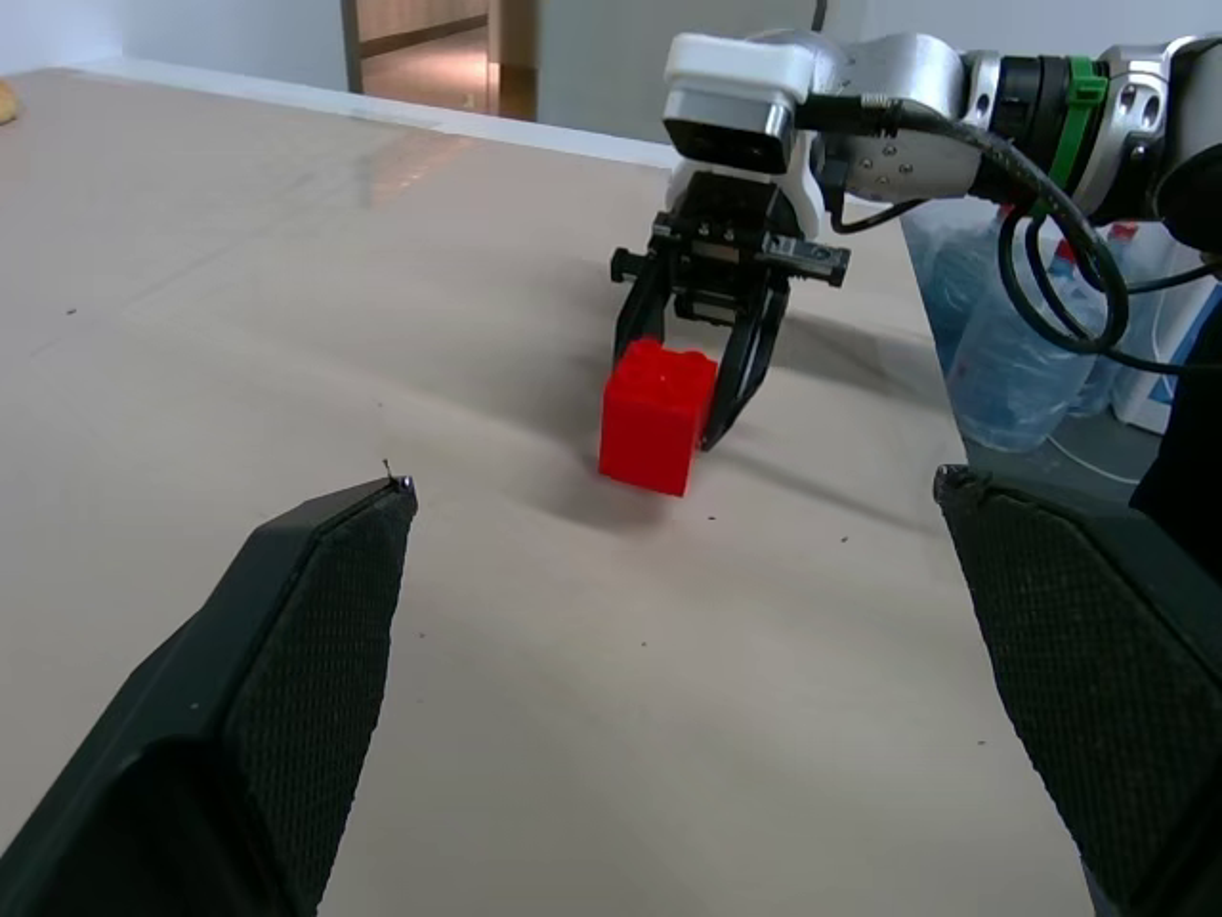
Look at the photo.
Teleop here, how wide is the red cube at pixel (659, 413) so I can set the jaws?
About 1.3 inches.
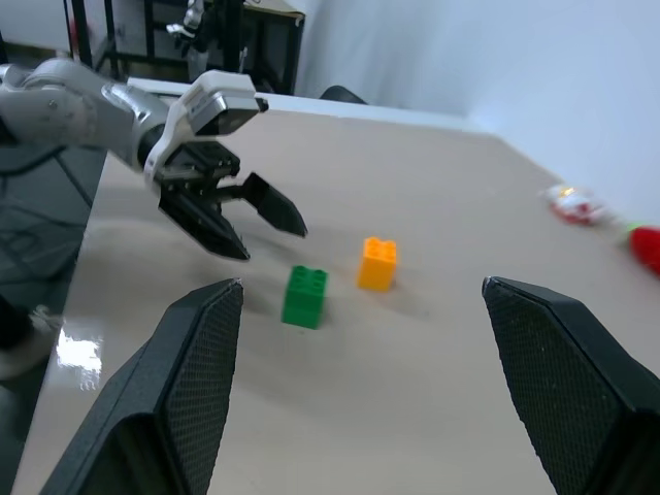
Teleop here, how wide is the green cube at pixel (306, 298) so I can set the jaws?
About 1.2 inches.
